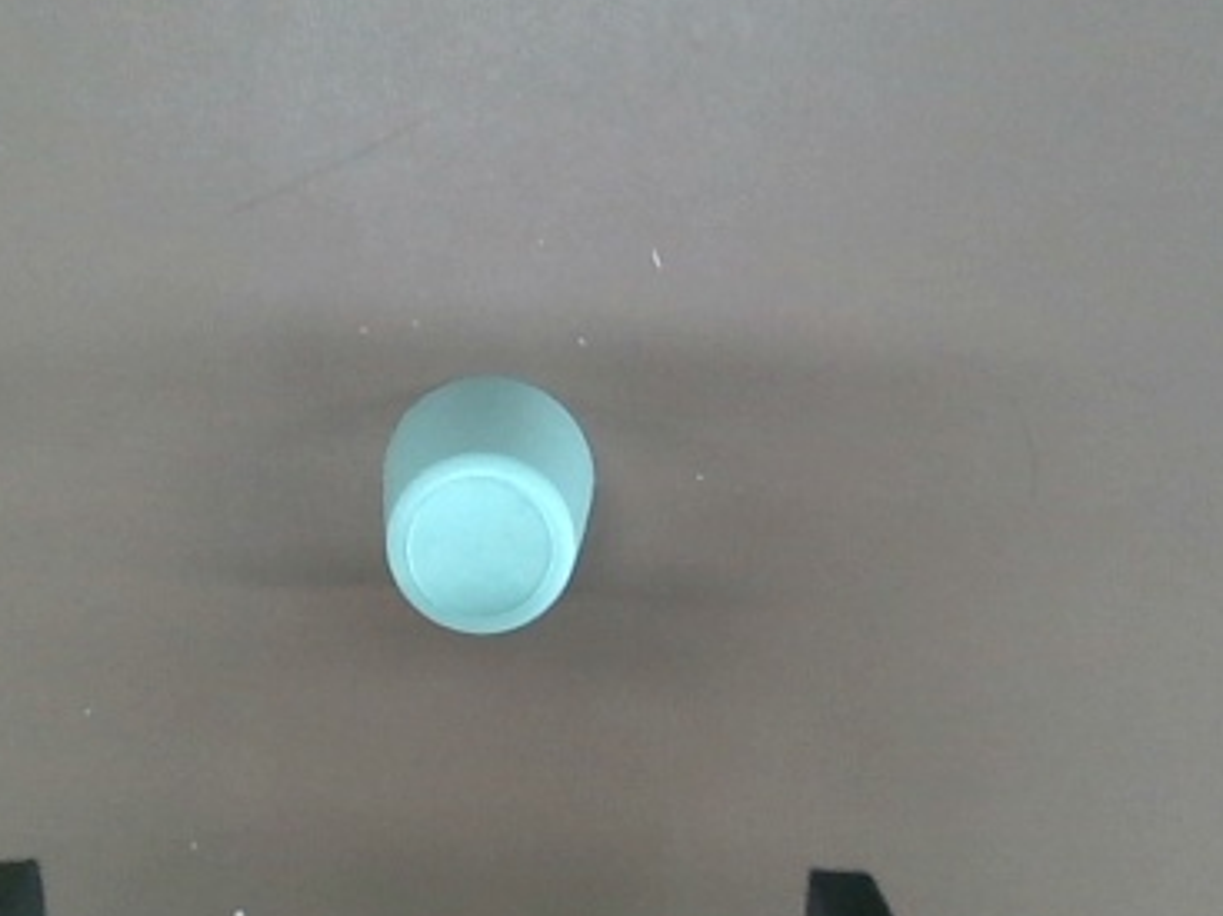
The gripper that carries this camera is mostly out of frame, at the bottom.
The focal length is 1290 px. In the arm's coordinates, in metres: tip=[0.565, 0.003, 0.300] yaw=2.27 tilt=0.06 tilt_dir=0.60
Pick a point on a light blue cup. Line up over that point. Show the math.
Light blue cup: pixel (491, 474)
Going straight down, the gripper lands at: (485, 501)
Gap right in the picture ≈ 0.001 m
Gap up in the picture ≈ 0.008 m
Picture right, in the arm's axes = (cos(yaw), sin(yaw)) = (cos(2.27), sin(2.27)) = (-0.644, 0.765)
Picture up, in the arm's axes = (-sin(yaw), cos(yaw)) = (-0.765, -0.644)
Move = gap right × picture right + gap up × picture up = 0.001 × (-0.644, 0.765) + 0.008 × (-0.765, -0.644) = (-0.007, -0.004) m
Goal = tip + move = (0.565, 0.003) + (-0.007, -0.004) = (0.558, -0.001) m
Length of the move = √((-0.007)² + (-0.004)²) = 0.008 m
Lined up already (within 0.02 m)? 0.008 < 0.02, so yes
